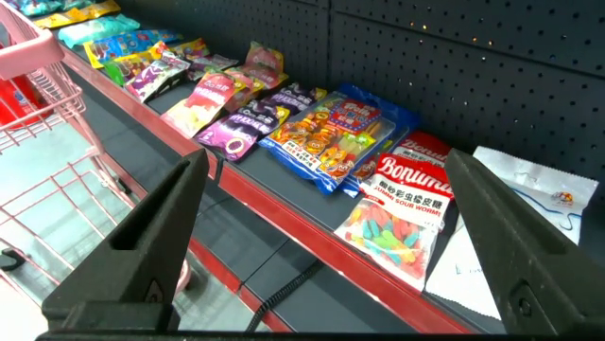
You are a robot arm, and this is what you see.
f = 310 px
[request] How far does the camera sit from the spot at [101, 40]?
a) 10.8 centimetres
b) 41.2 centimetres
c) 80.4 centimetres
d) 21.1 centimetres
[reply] c) 80.4 centimetres
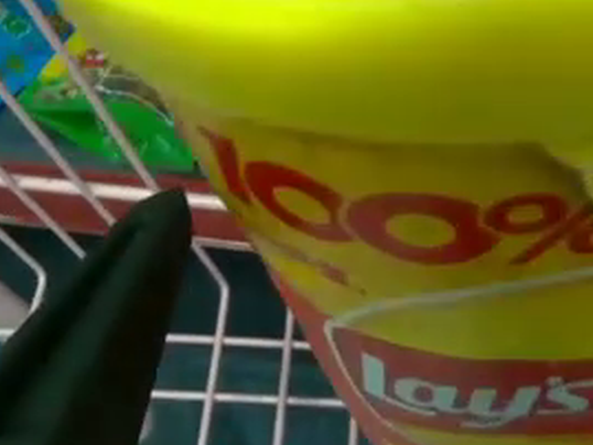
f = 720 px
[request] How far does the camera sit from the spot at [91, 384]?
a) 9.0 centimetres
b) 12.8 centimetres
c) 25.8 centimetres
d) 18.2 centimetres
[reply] a) 9.0 centimetres
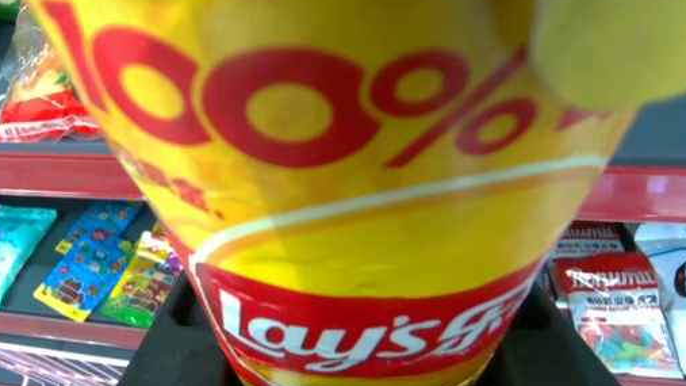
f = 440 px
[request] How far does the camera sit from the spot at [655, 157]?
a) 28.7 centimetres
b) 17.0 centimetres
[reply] a) 28.7 centimetres
